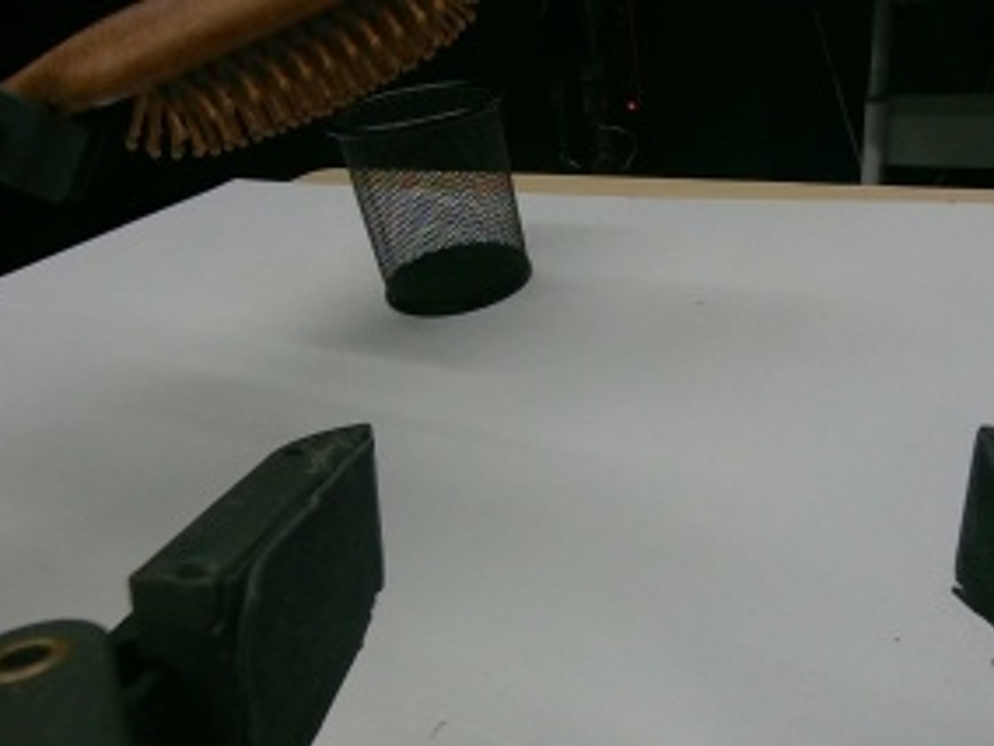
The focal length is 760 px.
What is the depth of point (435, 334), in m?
0.383
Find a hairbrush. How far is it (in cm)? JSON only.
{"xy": [274, 61], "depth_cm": 21.0}
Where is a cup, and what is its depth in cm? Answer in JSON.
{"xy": [439, 201], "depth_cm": 36.7}
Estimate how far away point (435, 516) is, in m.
0.268
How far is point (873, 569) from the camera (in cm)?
22.3
